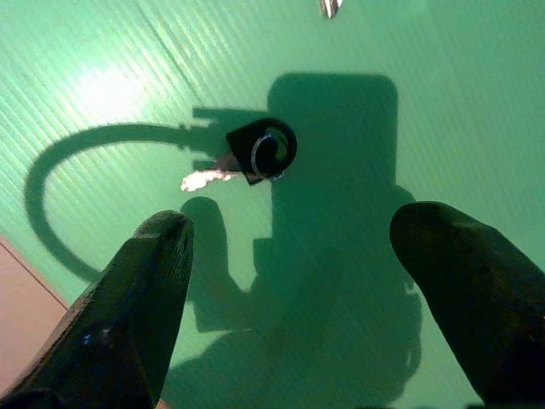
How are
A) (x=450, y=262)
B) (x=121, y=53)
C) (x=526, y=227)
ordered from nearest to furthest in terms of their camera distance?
(x=450, y=262), (x=121, y=53), (x=526, y=227)

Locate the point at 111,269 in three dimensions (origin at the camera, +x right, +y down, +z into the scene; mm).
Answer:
(-32, 14, 68)

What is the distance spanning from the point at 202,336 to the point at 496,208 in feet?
0.431

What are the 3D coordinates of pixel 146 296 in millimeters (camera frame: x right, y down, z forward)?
(-24, 18, 65)

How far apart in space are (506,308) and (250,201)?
8.4 centimetres

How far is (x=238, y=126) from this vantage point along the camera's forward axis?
12.0 cm

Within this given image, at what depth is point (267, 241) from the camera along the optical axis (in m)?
0.132

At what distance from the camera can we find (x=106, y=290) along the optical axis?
64 mm

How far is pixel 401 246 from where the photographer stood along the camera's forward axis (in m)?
0.097

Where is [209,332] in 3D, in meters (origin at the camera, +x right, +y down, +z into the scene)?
(-0.025, 0.053, 0.137)

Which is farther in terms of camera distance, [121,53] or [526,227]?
[526,227]

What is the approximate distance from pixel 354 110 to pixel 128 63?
8.0 centimetres

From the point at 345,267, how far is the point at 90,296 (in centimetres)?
9.9

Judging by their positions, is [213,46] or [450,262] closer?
[450,262]

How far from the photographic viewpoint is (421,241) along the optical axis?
87mm

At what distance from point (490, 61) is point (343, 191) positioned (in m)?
0.073

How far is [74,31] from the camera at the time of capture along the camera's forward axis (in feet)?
0.352

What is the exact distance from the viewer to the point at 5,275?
0.117m

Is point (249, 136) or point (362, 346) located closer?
point (249, 136)

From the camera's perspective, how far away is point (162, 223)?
0.091 metres

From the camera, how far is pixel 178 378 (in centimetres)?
13.9

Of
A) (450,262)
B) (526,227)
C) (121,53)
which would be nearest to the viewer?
(450,262)

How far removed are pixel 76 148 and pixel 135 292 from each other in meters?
0.075
